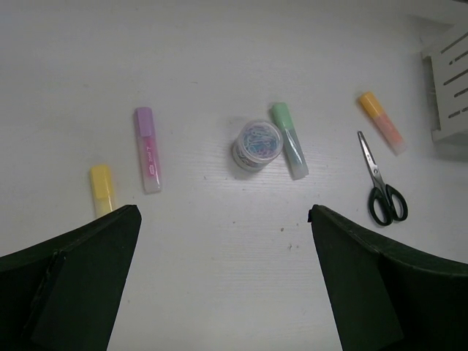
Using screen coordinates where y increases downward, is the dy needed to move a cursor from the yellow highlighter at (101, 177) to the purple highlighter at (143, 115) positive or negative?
Negative
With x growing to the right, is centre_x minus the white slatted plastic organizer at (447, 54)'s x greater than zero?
No
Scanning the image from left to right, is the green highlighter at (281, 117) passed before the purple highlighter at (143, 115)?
No
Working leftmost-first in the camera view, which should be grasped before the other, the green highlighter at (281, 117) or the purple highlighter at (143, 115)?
The purple highlighter
